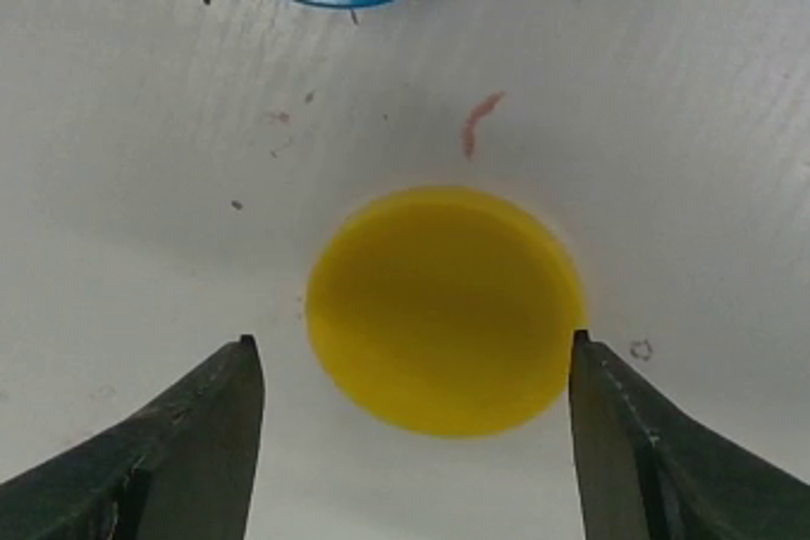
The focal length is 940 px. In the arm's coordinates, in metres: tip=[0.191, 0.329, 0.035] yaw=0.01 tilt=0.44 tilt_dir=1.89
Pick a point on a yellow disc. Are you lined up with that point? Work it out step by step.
Yellow disc: pixel (443, 297)
Going straight down, the gripper lands at: (432, 312)
Gap right in the picture ≈ 0.002 m
Gap up in the picture ≈ 0.003 m
Picture right, in the arm's axes = (cos(yaw), sin(yaw)) = (cos(0.01), sin(0.01)) = (1.000, 0.010)
Picture up, in the arm's axes = (-sin(yaw), cos(yaw)) = (-0.010, 1.000)
Move = gap right * picture right + gap up * picture up = 0.002 * (1.000, 0.010) + 0.003 * (-0.010, 1.000) = (0.002, 0.003) m
New position = tip + move = (0.191, 0.329) + (0.002, 0.003) = (0.193, 0.332) m
Length of the move = sqrt(0.002^2 + 0.003^2) = 0.004 m
Lined up (within 0.02 m)? 0.004 < 0.02, so yes
